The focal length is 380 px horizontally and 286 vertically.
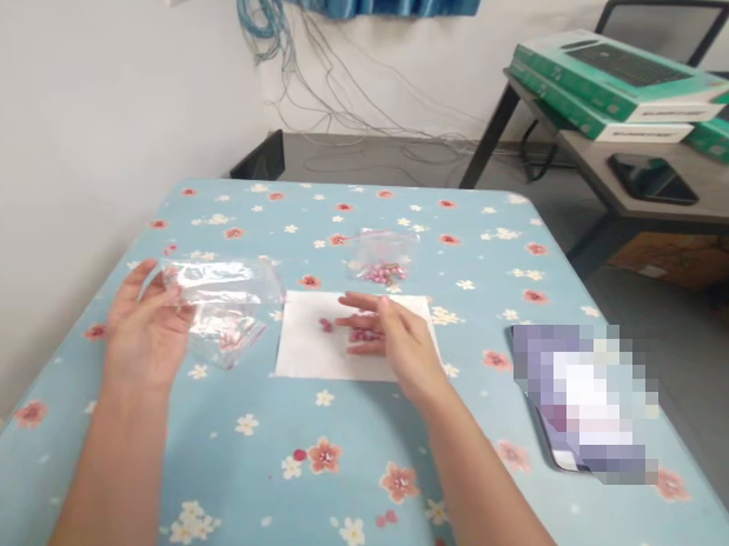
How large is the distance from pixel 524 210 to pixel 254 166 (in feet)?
3.195

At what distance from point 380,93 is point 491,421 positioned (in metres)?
2.059

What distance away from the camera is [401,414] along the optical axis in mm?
391

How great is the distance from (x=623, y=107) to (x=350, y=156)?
143.9cm

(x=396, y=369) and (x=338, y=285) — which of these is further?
(x=338, y=285)

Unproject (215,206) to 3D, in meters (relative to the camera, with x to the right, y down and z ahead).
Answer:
(-0.242, -0.141, 0.562)

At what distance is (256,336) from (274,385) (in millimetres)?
64

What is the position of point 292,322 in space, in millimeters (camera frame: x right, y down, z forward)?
(-85, 72, 436)

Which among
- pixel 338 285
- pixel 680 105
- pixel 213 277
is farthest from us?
pixel 680 105

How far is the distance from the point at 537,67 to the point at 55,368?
1168 millimetres

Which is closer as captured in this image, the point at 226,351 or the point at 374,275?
the point at 226,351

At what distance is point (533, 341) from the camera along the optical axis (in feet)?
1.475

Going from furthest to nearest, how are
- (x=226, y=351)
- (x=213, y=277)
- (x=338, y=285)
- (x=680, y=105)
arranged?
(x=680, y=105), (x=338, y=285), (x=226, y=351), (x=213, y=277)

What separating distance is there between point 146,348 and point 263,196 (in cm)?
39.1

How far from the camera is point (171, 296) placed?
0.292 metres

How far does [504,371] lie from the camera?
43.4 cm

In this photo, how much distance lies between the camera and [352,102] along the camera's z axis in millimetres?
1886

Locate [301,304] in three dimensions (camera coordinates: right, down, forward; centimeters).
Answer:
(-7.8, 4.8, 45.3)

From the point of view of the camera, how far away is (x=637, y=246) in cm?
147.2

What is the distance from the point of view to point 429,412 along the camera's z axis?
1.114 feet

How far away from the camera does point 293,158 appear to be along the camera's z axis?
6.045 feet

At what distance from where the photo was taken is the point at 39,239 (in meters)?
0.542

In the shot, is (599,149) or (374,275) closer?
(374,275)
